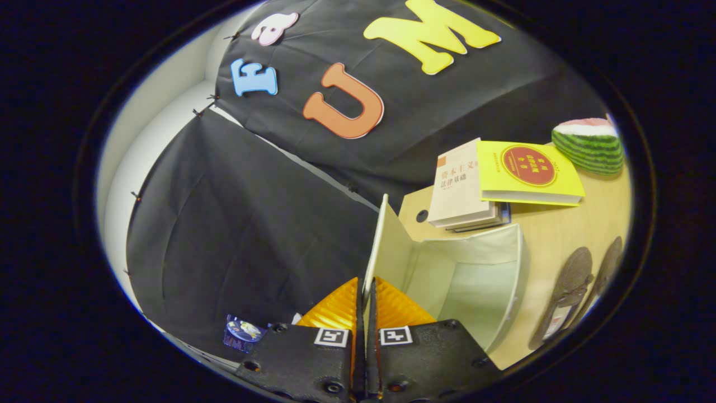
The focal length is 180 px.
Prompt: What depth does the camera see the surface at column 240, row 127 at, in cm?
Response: Roughly 91.1 centimeters from the viewpoint.

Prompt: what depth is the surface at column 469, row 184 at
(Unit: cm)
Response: It's roughly 38.2 centimeters from the lens.

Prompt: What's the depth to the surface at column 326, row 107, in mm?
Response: Roughly 632 millimeters from the viewpoint.

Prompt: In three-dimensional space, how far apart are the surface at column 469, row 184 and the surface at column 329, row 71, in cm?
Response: Estimated: 63.4 centimeters.

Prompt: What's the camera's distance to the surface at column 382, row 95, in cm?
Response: About 50.3 centimeters from the camera.

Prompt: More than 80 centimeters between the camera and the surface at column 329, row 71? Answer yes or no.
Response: No

